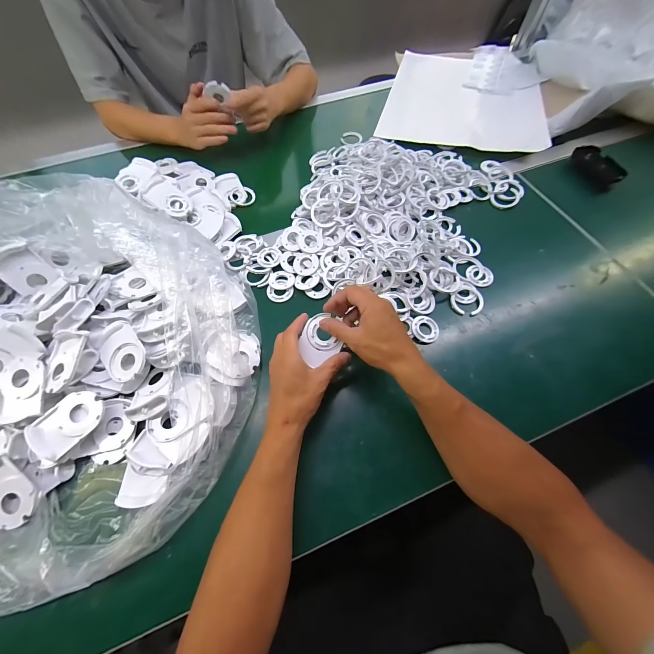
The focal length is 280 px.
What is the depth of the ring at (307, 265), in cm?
48.5
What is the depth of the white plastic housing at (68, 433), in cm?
36.0
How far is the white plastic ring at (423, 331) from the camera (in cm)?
43.3
